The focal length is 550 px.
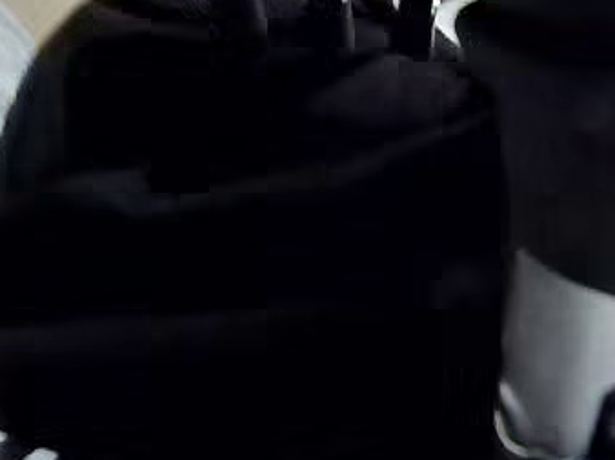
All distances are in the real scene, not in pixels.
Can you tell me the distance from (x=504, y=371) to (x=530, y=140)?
36 millimetres

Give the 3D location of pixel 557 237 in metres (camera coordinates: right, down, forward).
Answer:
(0.029, 0.001, 0.061)

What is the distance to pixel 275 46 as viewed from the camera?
0.485 ft

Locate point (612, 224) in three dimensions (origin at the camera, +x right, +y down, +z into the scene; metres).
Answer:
(0.033, 0.000, 0.056)

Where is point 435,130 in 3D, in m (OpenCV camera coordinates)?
(0.032, -0.025, 0.132)

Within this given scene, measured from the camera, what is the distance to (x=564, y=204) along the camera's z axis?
58mm

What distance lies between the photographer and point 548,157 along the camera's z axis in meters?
0.06

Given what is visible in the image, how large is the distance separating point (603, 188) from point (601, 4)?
0.02 metres

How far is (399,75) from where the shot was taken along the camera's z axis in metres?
0.14

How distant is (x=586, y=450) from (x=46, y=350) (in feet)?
0.34

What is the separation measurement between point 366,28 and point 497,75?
4.15 inches

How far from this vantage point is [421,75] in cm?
14.5

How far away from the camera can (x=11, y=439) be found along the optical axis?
11.6cm

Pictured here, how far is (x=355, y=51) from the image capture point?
147 millimetres

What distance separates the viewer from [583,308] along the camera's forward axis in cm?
6.3

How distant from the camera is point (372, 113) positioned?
0.14m
